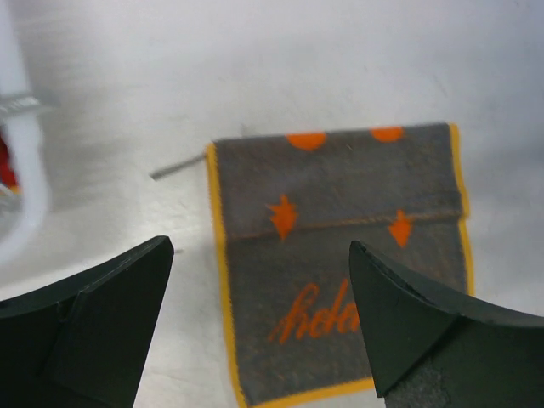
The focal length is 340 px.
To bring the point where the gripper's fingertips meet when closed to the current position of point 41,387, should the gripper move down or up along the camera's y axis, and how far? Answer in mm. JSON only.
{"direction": "down", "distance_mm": 21}

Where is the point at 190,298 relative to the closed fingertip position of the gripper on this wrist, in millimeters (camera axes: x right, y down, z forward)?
(-66, 64, 148)

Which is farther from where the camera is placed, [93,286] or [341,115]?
[341,115]

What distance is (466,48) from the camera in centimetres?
36.8

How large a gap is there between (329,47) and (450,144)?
0.539ft

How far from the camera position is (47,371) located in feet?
0.228

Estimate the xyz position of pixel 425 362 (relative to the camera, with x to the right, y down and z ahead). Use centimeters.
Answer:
(3.6, 3.6, 7.6)

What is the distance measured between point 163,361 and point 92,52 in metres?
0.284

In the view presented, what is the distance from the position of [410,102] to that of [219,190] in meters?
0.221

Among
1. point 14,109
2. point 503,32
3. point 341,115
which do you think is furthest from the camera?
point 503,32

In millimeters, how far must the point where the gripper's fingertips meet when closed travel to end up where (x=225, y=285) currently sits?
167

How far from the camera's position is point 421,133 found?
13.76 inches

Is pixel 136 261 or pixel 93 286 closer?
pixel 93 286

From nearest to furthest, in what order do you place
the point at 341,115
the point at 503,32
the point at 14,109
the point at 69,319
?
1. the point at 69,319
2. the point at 14,109
3. the point at 341,115
4. the point at 503,32

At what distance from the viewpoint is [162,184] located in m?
0.302

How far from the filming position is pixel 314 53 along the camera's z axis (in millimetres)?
337

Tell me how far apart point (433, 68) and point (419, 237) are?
0.606 feet

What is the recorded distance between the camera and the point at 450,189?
349 millimetres

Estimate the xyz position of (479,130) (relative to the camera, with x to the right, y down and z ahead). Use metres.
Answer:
(0.229, -0.085, 0.362)

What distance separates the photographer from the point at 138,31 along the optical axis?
1.011 ft

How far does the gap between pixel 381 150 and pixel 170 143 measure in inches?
8.17

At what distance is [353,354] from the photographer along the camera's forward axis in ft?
1.031

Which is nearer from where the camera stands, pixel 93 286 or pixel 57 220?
pixel 93 286

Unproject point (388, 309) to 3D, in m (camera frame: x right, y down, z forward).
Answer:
(0.036, 0.031, 0.101)

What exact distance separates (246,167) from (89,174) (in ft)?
0.453

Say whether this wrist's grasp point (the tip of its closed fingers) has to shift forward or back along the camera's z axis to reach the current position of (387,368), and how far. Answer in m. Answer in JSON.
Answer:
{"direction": "back", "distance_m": 0.048}

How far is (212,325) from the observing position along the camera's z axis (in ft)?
0.980
